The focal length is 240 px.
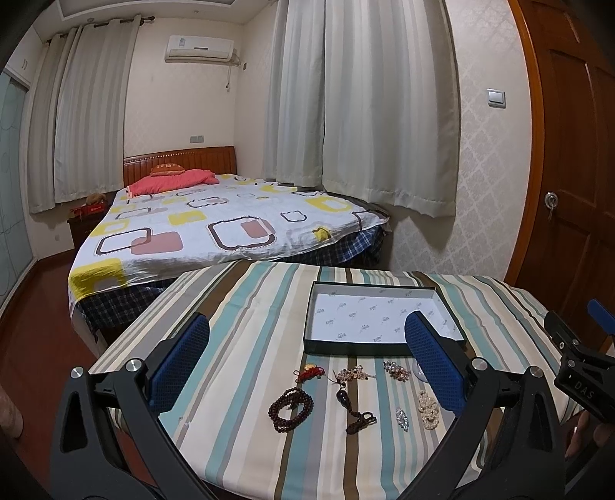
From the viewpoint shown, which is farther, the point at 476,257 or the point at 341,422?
the point at 476,257

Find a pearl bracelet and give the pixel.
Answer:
[429,410]

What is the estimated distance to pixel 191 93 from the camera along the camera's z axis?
2.117m

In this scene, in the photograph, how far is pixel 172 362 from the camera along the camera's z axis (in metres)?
0.072

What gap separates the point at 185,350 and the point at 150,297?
705 millimetres

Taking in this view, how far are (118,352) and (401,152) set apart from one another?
133.2 cm

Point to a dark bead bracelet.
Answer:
[291, 410]

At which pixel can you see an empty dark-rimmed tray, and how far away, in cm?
(369, 287), 57.9 cm

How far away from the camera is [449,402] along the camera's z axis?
0.201 ft

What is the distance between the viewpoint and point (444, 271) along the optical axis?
108.0 centimetres

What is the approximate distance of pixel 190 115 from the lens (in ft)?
7.281

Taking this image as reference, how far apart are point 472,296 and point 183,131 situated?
2.971 meters

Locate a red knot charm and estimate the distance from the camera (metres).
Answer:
(309, 372), 0.355 metres

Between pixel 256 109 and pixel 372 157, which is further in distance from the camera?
pixel 256 109

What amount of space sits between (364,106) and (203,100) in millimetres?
2201

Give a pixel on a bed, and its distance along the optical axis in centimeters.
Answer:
(215, 227), 90.1 centimeters

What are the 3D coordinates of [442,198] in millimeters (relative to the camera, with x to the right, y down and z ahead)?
(616, -226, 940)

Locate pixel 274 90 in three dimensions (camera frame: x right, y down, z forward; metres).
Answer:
(-0.276, -1.308, 1.646)

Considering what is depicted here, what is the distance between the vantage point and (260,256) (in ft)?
2.804

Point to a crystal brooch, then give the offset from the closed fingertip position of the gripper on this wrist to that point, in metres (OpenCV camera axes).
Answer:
(397, 369), offset (0.158, 0.180, 0.228)

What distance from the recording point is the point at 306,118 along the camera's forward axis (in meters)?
1.421

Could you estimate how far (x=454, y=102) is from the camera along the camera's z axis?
77.9 cm

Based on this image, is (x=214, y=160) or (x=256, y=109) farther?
(x=214, y=160)
